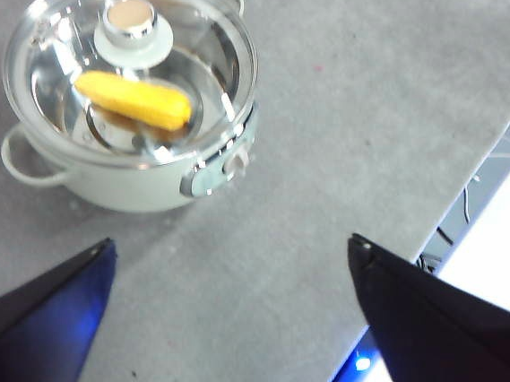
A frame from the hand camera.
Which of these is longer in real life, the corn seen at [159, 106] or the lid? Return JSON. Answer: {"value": "lid"}
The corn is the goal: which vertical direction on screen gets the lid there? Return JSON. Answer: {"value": "down"}
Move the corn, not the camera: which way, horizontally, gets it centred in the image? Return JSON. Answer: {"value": "right"}
